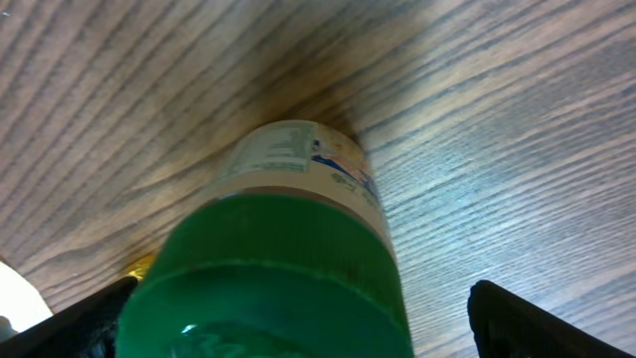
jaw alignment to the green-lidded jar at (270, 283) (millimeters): 8 left / 30 up
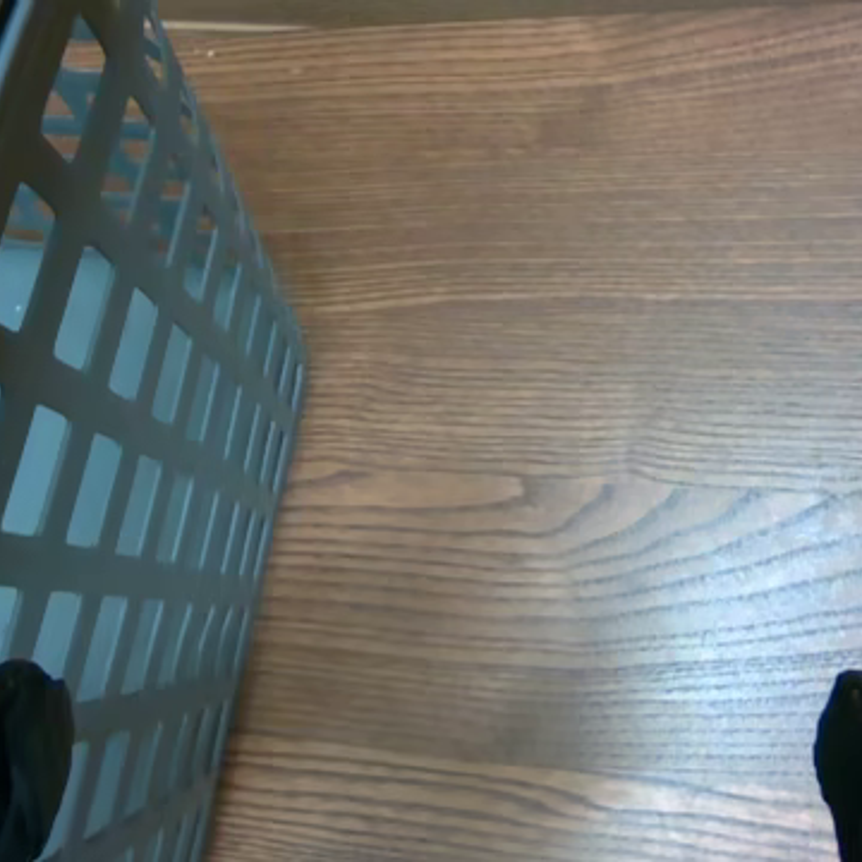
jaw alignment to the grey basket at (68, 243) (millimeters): 70 left / 39 up
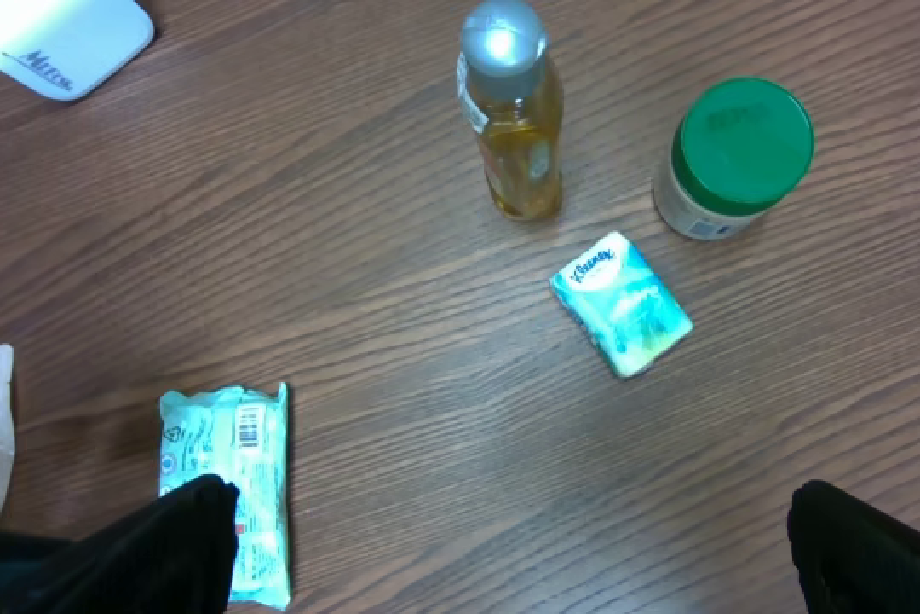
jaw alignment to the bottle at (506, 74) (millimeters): 8 left / 64 up
